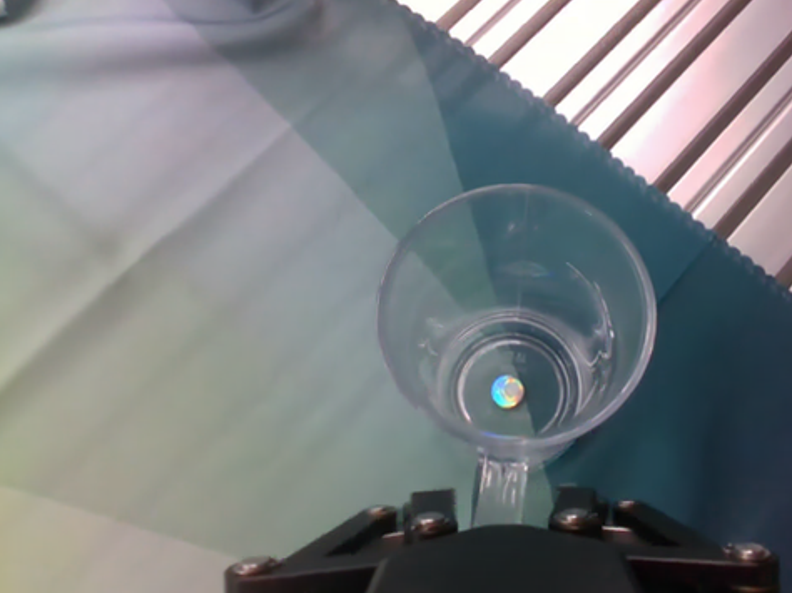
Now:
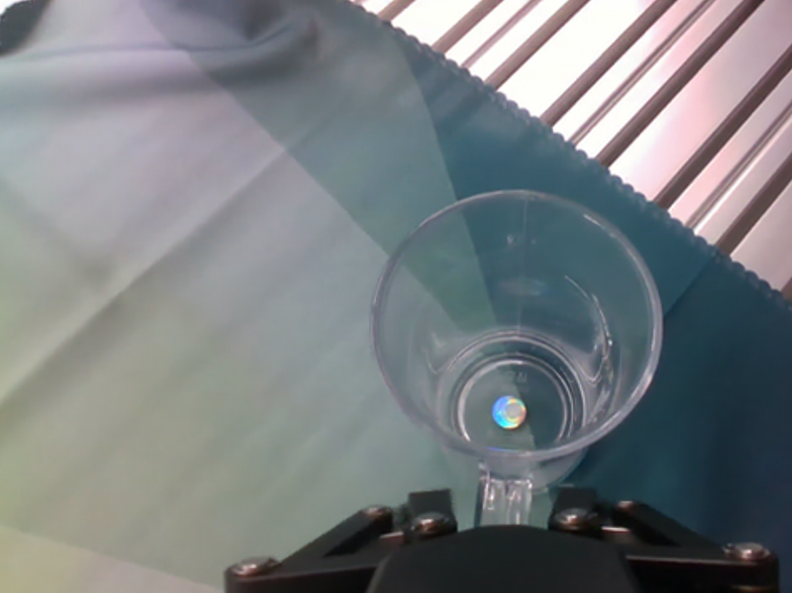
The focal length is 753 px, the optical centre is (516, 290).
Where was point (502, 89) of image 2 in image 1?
[505, 68]
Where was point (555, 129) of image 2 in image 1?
[558, 110]
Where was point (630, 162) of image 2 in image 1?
[632, 144]
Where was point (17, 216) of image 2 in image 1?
[26, 189]
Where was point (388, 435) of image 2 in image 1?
[390, 410]
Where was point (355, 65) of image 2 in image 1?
[359, 41]
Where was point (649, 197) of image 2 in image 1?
[649, 181]
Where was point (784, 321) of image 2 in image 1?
[777, 306]
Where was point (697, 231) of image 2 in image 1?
[696, 215]
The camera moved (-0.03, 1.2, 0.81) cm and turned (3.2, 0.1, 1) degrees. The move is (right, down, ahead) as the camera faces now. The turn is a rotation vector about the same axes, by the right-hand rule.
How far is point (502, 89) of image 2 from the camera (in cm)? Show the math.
Same point in image 1: (505, 68)
Lens distortion: small
With the camera's turn undone = (505, 68) rotated by (-3.2, -0.1, -1) degrees = (500, 113)
Shift in y = 113 − 89 = 24 px
Pixels from centre = 113 − 290 = -177 px
Depth = (focal length × move down − pixels from centre × move ahead) ÷ shift = (753 × 1.2 − (-177) × 0.81) ÷ 24 = (903.6 − (-143.37)) ÷ 24 = 1046.97 ÷ 24 = 43.6 cm
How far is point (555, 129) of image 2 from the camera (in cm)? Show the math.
Same point in image 1: (558, 110)
Lens distortion: small
With the camera's turn undone = (558, 110) rotated by (-3.2, -0.1, -1) degrees = (553, 153)
Shift in y = 153 − 129 = 24 px
Pixels from centre = 153 − 290 = -137 px
Depth = (focal length × move down − pixels from centre × move ahead) ÷ shift = (753 × 1.2 − (-137) × 0.81) ÷ 24 = (903.6 − (-110.97)) ÷ 24 = 1014.57 ÷ 24 = 42.3 cm
